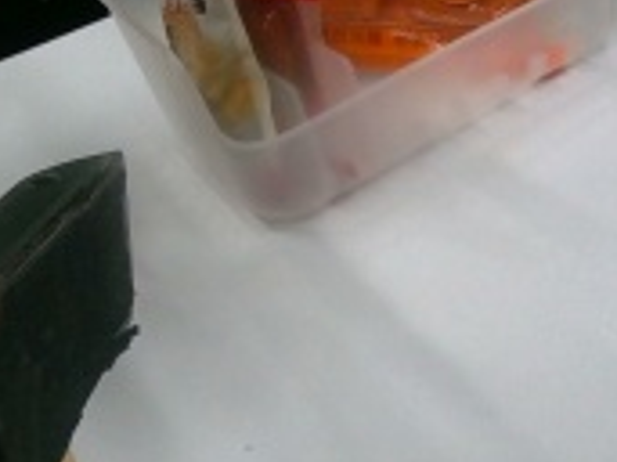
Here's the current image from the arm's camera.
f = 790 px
- the spot at (211, 438) z-depth: 279 millimeters
- the spot at (442, 319) z-depth: 292 millimeters
- the spot at (84, 258) z-depth: 76 millimeters
